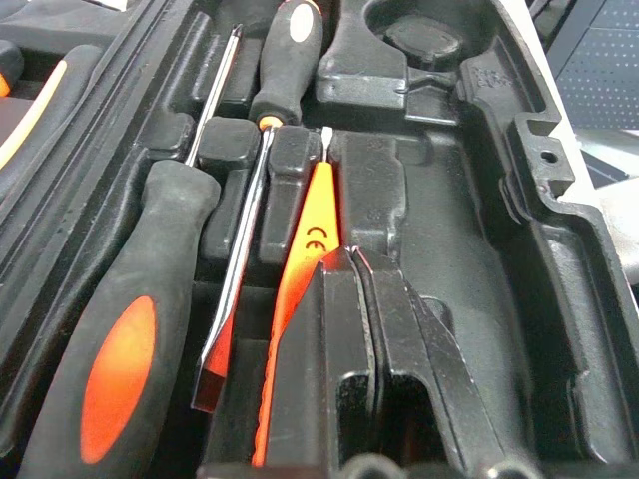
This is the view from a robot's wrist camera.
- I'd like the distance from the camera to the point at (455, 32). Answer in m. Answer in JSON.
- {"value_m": 0.182}
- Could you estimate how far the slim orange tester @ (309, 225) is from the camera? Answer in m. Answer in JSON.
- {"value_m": 0.117}
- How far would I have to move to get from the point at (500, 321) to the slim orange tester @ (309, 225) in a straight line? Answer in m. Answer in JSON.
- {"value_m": 0.062}
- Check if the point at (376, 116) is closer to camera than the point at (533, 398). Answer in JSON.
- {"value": false}
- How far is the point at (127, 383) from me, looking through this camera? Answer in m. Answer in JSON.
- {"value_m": 0.081}
